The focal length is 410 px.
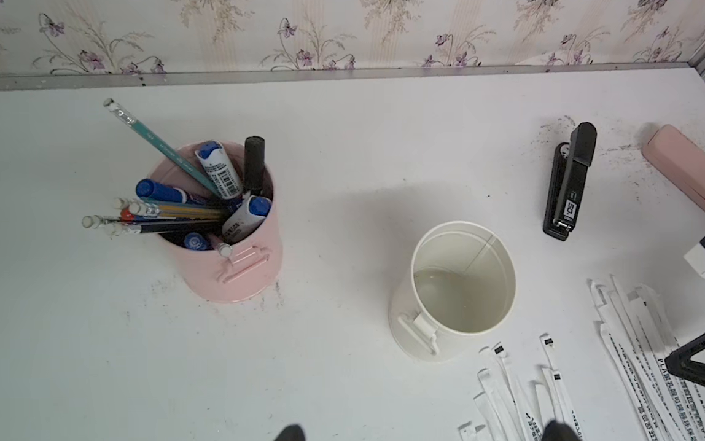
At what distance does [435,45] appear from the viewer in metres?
0.598

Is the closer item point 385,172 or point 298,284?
point 298,284

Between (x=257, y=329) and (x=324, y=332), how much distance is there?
0.061 meters

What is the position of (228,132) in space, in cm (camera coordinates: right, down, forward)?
(-13.5, -9.6, 51.1)

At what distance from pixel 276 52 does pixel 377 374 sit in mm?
398

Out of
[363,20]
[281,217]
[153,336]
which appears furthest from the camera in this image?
[363,20]

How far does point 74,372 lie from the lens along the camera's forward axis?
393 millimetres

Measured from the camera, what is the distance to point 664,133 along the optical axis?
0.550m

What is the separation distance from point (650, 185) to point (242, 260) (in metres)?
0.562

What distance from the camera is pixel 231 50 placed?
554 mm

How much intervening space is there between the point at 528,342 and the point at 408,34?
41.5cm

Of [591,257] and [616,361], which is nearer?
[616,361]

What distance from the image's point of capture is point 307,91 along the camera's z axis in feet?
1.810

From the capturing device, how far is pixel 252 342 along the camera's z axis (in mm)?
410

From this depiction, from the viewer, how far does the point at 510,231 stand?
1.586 ft

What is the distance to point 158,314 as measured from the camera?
1.367 feet

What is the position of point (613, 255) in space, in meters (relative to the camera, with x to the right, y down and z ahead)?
(0.338, 0.042, 0.481)

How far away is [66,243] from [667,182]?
0.740 m

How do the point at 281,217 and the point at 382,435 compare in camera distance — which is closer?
the point at 382,435

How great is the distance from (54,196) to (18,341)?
0.129 meters

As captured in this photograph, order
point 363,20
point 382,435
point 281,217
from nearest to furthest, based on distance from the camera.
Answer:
point 382,435, point 281,217, point 363,20

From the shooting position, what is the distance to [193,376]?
395mm

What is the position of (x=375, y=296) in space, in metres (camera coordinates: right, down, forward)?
(0.027, 0.074, 0.436)
